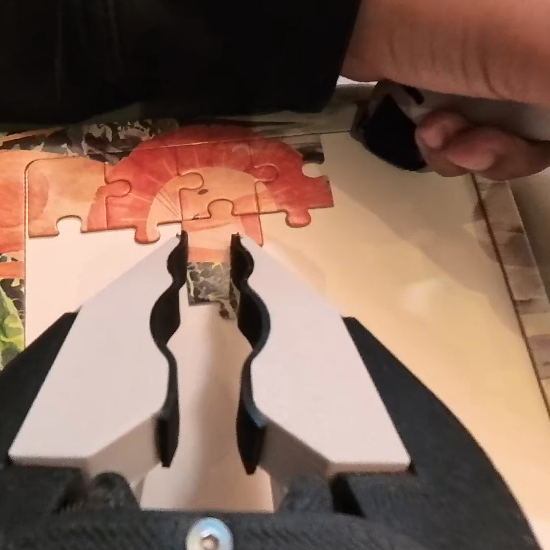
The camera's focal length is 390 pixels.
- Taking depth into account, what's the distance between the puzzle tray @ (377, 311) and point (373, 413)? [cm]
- 8.9cm.
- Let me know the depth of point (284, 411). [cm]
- 7.3cm.
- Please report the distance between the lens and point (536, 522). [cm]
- 15.0cm.
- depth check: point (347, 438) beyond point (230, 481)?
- Nope.
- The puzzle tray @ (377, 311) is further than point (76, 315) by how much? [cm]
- 7.4cm.
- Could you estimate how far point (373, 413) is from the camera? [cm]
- 7.5cm.
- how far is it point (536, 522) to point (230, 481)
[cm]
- 10.4cm.
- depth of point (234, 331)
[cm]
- 14.9cm.
